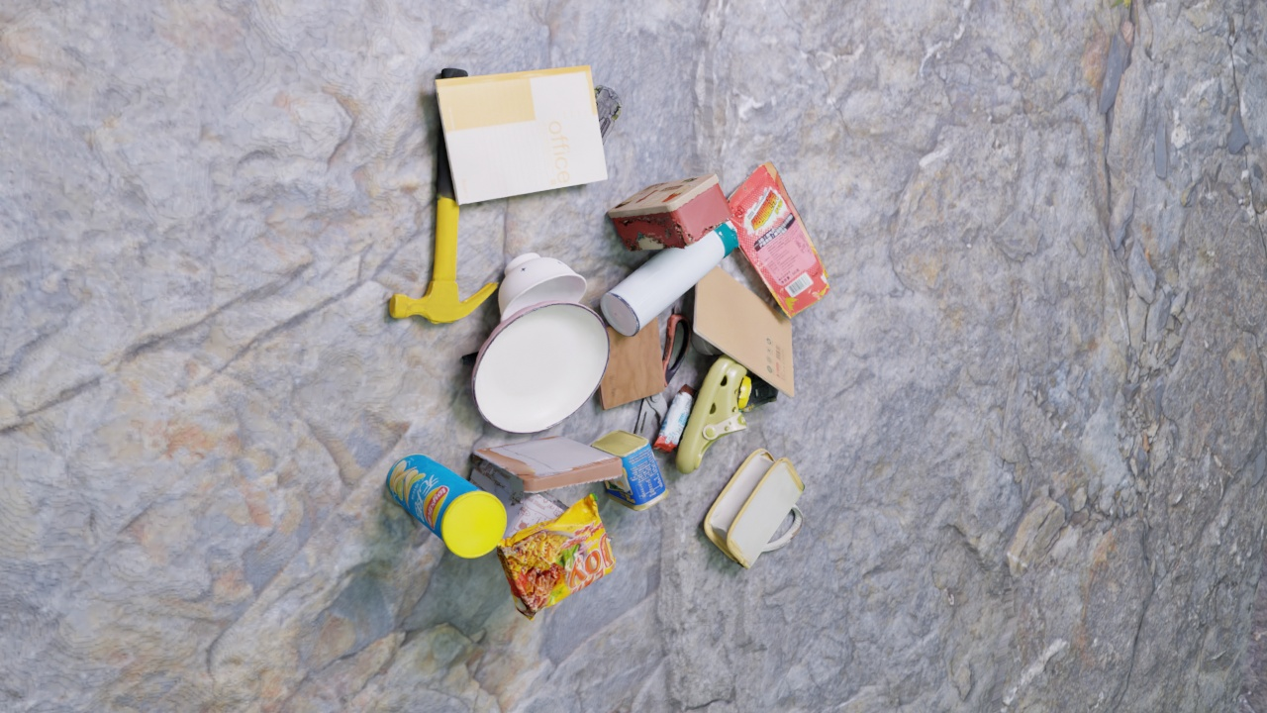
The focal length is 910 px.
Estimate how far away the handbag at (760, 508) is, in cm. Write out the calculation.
Endpoints: (791, 461), (723, 553)
Actual size ≈ 17.4 cm
Size in the image = √((791 - 723)² + (553 - 461)²) = 114 px
Depth = focal length · actual size / size in the image = 910 · 17.4 / 114 = 138.9 cm
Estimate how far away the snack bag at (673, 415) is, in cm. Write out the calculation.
Endpoints: (689, 386), (662, 452)
Actual size ≈ 10.1 cm
Size in the image = √((689 - 662)² + (452 - 386)²) = 71 px
Depth = focal length · actual size / size in the image = 910 · 10.1 / 71 = 129.5 cm
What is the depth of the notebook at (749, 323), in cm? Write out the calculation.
Endpoints: (693, 290), (793, 367)
Actual size ≈ 18.2 cm
Size in the image = √((793 - 693)² + (367 - 290)²) = 126 px
Depth = focal length · actual size / size in the image = 910 · 18.2 / 126 = 131.4 cm
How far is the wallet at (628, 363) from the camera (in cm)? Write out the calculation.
Endpoints: (607, 326), (607, 409)
Actual size ≈ 11.3 cm
Size in the image = 409 - 326 = 83 px
Depth = focal length · actual size / size in the image = 910 · 11.3 / 83 = 123.9 cm
